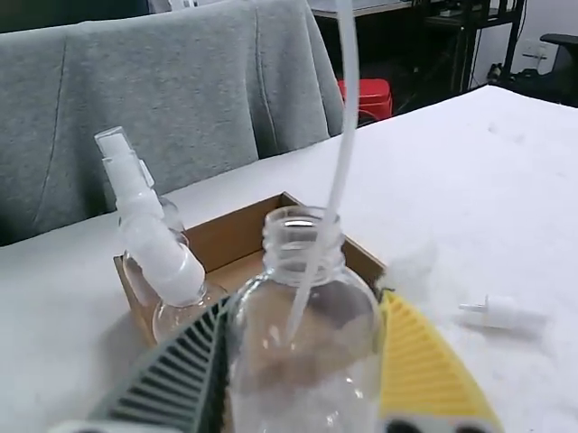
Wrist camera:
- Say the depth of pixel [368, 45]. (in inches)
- 82.1 in.
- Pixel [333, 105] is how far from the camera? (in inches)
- 23.4 in.
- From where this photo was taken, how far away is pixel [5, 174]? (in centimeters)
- 42.0 cm.
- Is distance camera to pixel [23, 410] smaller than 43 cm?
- Yes.
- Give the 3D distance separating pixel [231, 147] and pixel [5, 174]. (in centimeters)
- 24.3 cm.
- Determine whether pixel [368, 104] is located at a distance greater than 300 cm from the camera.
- No.
